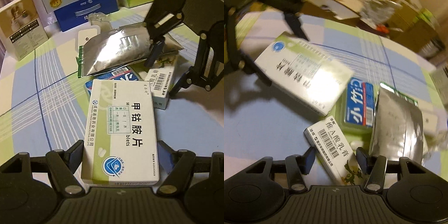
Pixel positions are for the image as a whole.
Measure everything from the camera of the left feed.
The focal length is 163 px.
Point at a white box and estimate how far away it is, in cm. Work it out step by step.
Pixel: (120, 130)
Edges: (85, 131), (155, 134)
Apparent size = √((155 − 85)² + (134 − 131)²) = 70 px
Real size ≈ 7.1 cm
Distance from the camera = focal length × real size ÷ apparent size = 163 × 7.1 ÷ 70 = 16.5 cm
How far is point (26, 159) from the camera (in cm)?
8.0
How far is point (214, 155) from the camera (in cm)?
8.3
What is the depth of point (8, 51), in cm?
44.0
